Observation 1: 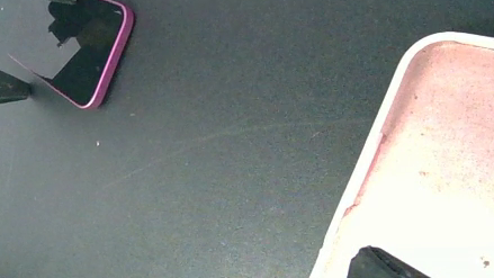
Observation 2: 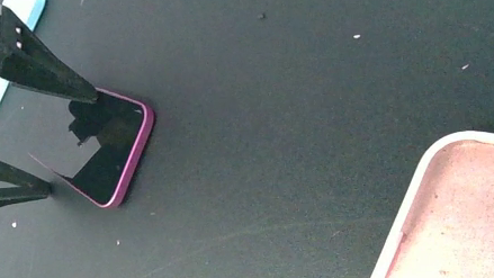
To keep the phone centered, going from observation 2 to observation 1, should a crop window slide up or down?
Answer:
up
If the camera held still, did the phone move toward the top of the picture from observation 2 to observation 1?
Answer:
yes
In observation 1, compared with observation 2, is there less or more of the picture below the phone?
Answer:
more
